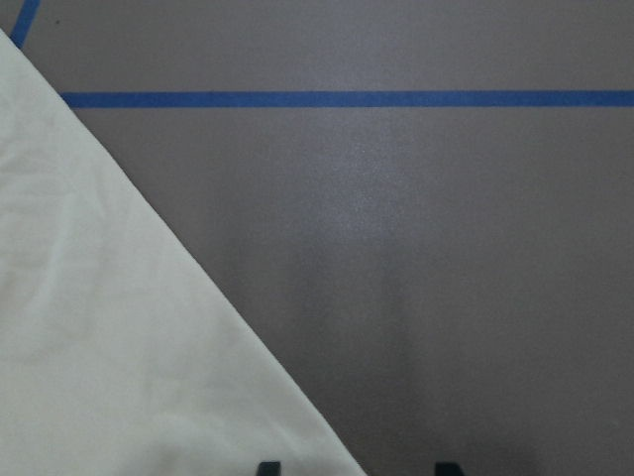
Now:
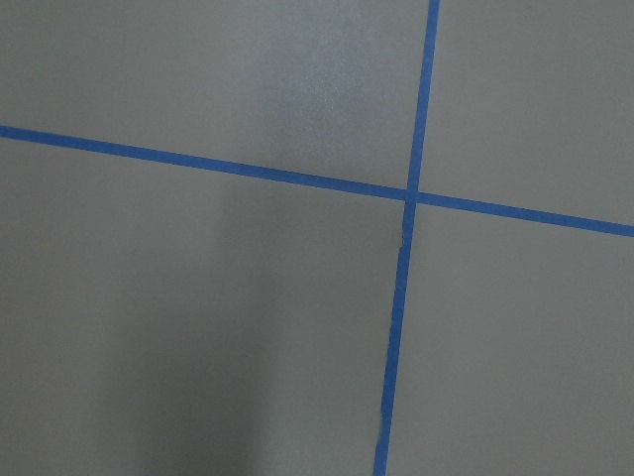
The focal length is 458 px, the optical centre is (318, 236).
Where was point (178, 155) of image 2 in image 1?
[366, 93]
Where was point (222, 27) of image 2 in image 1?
out of view
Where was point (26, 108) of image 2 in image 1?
[116, 65]
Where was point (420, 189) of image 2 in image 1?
out of view
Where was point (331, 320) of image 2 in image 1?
out of view
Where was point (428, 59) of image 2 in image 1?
out of view
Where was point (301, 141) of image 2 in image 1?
[556, 49]
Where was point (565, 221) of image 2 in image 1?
out of view
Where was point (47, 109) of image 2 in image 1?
[148, 62]
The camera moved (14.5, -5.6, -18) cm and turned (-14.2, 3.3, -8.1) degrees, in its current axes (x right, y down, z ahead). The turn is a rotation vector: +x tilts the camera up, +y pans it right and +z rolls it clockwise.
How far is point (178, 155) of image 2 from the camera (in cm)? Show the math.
In image 1: (366, 93)
Lens distortion: small
Without the rotation = (366, 93) rotated by (14.2, -3.3, 8.1) degrees = (374, -36)
Disparity in x = 374 − 178 = 196 px
Pixels from centre = 374 − 318 = 56 px
Depth = (focal length × move right − pixels from centre × move ahead) / disparity = (458 × 14.5 − 56 × (-18)) / 196 = (6641 − (-1008)) / 196 = 7649 / 196 = 39.0 cm
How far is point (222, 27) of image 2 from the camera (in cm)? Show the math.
In image 1: out of view, so can't triangulate
Depth ≈ 41.4 cm
